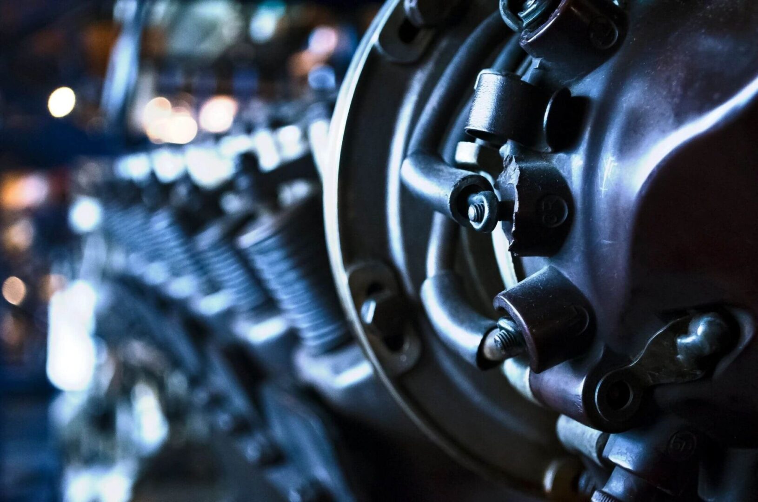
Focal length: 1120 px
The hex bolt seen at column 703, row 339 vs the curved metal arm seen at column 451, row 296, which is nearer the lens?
The hex bolt

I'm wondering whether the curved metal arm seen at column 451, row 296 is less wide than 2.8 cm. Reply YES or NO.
YES

